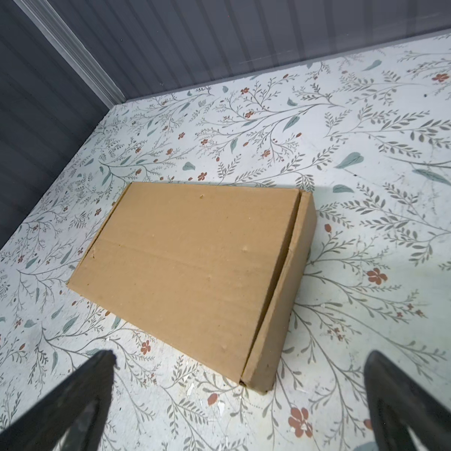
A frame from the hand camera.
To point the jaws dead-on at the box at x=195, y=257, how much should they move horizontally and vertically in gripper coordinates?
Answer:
To center the box at x=195, y=257 on the tool axis, the gripper moves 4.0 centimetres left and 6.0 centimetres down.
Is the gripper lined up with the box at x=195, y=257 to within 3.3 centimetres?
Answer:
Nope
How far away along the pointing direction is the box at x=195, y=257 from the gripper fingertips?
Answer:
The remaining forward travel before the fingers are even with the box at x=195, y=257 is 15.1 centimetres.
